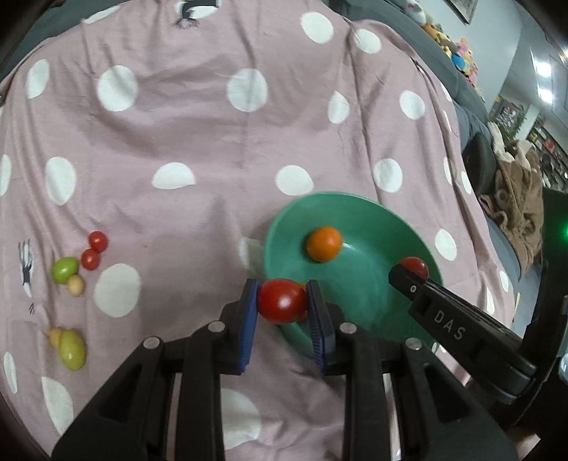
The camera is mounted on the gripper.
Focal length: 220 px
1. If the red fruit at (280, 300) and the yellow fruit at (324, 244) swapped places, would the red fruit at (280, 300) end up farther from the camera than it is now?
yes
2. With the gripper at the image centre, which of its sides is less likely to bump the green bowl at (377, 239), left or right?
left
